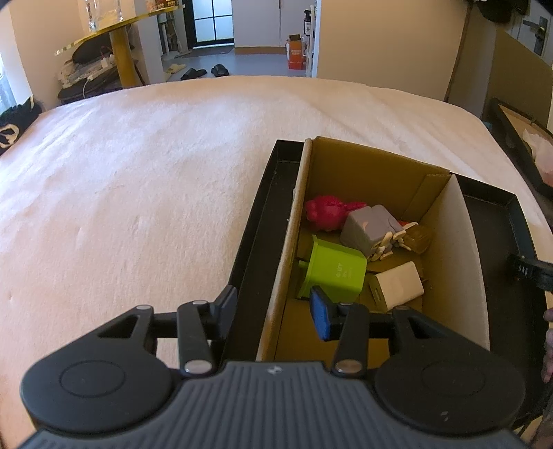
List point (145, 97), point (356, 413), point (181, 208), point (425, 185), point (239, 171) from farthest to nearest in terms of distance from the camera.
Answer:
point (145, 97) > point (239, 171) > point (181, 208) > point (425, 185) > point (356, 413)

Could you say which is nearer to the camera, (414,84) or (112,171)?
(112,171)

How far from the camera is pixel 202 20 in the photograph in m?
2.13

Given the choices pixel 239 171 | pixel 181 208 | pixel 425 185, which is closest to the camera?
pixel 425 185

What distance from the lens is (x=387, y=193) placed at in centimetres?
23.5

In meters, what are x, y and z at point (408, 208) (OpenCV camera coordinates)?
(0.141, -0.023, 0.244)

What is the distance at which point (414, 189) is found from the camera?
223 mm

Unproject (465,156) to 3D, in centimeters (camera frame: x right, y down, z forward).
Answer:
(37.0, -14.4, 38.2)

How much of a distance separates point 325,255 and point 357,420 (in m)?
0.15

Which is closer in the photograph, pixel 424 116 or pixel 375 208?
pixel 375 208

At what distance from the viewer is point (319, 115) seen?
17.15 inches

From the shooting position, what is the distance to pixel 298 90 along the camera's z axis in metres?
0.51

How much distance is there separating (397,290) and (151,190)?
310 millimetres

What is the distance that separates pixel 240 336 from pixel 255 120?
0.36 meters

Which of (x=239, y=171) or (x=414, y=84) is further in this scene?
(x=414, y=84)

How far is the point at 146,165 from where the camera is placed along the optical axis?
350mm

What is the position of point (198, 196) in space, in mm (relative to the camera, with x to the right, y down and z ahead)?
(-91, -42, 302)

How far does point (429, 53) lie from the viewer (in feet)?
3.38

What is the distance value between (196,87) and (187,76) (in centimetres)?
143.7

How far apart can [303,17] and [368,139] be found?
2.26 m

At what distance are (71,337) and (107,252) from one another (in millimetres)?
109

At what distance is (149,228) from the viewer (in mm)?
272

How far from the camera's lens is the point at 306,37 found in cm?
142.4
